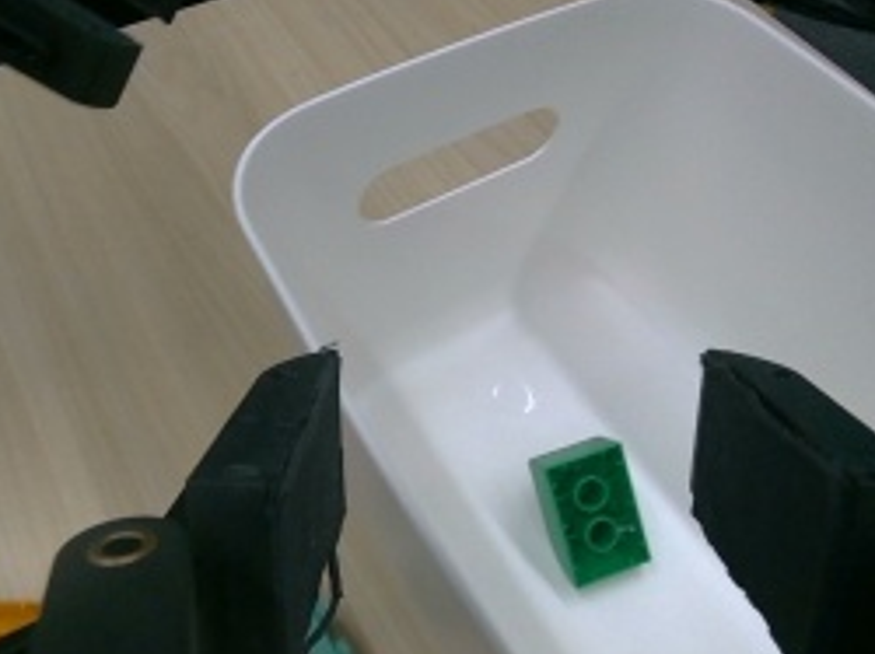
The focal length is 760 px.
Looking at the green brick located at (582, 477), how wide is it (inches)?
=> Approx. 1.3 inches
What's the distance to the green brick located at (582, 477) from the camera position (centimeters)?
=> Approx. 27.8 centimeters
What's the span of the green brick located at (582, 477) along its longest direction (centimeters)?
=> Approx. 5.1 centimeters
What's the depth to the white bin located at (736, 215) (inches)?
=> Approx. 11.2 inches
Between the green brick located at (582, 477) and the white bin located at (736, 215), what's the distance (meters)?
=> Approx. 0.115 meters
